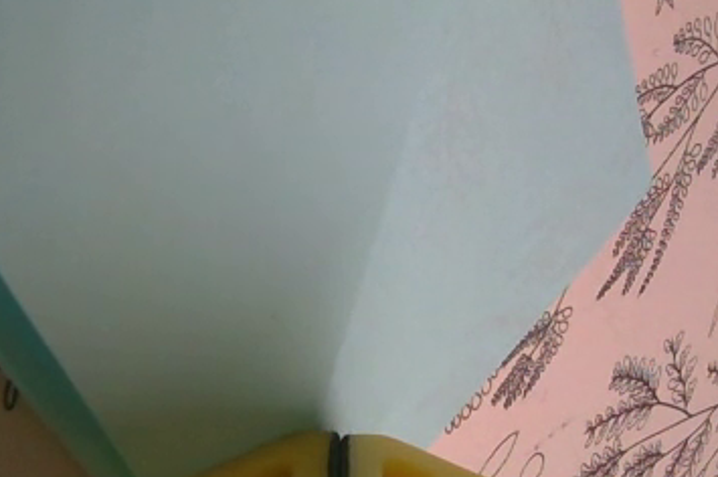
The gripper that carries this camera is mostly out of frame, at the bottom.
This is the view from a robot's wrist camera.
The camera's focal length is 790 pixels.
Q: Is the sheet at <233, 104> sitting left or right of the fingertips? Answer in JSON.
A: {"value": "left"}
